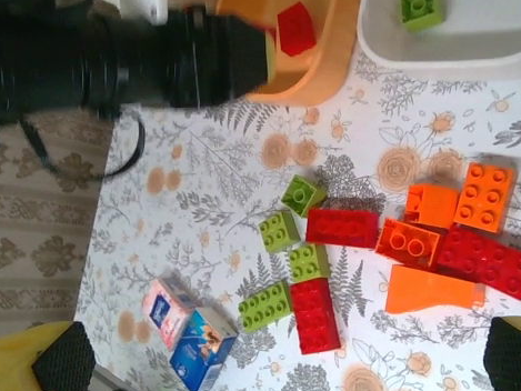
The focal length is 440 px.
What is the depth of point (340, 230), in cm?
39.2
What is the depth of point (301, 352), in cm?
39.1
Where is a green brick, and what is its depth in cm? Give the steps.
Pixel: (270, 304)
Opposite edges: (259, 293), (272, 321)
Size in pixels = sqrt((272 - 259)^2 + (321 - 293)^2) = 31 px
Physical size: about 3.1 cm
Distance from the camera = focal length * physical size / size in pixels = 440 * 3.1 / 31 = 44.0 cm
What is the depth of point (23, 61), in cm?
21.2
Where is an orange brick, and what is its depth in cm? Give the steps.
Pixel: (484, 199)
Opposite edges: (476, 227), (493, 167)
Size in pixels = sqrt((493 - 476)^2 + (227 - 167)^2) = 62 px
Physical size: about 4.6 cm
Distance from the camera = focal length * physical size / size in pixels = 440 * 4.6 / 62 = 32.6 cm
